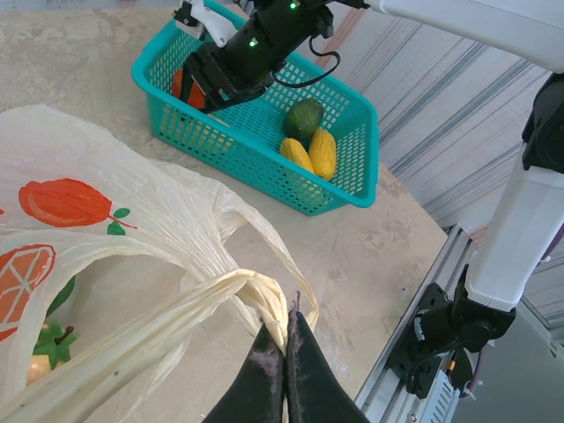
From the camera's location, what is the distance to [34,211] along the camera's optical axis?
0.234 meters

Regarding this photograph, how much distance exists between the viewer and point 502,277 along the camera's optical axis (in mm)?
405

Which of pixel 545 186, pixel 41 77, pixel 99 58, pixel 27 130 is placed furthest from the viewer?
pixel 99 58

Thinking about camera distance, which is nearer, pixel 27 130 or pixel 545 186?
pixel 27 130

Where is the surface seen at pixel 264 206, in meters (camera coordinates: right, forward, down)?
(-0.020, 0.518, -0.004)

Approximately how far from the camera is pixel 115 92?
0.493 meters

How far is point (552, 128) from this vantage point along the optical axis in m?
0.297

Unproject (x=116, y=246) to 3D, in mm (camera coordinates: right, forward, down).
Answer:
(-115, 244, 26)

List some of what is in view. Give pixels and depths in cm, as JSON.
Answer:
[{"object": "teal basket", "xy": [348, 180], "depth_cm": 54.7}, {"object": "dark green fruit", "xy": [304, 116], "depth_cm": 58.5}]

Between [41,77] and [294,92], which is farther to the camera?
[294,92]

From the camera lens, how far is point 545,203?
1.128 feet

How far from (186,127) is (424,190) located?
0.557 m

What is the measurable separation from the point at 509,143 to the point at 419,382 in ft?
1.515

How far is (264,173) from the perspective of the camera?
473 millimetres

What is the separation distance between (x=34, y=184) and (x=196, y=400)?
251 mm

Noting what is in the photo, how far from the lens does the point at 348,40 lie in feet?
2.403

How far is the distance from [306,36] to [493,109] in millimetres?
458

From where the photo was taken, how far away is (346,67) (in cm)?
75.9
